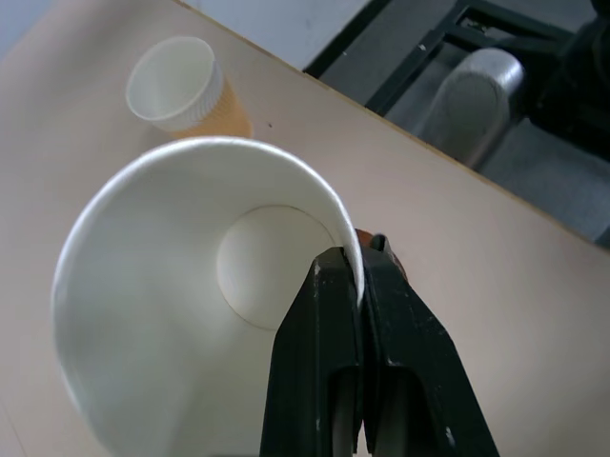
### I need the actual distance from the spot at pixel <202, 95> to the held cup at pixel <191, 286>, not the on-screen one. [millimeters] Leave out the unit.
171

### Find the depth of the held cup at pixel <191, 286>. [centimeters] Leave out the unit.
13.7

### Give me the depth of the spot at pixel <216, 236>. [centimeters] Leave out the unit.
14.2

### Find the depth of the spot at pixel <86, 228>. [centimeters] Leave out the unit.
8.0

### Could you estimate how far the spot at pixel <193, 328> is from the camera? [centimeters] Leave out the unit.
13.0

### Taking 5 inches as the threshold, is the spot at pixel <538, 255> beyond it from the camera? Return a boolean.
True

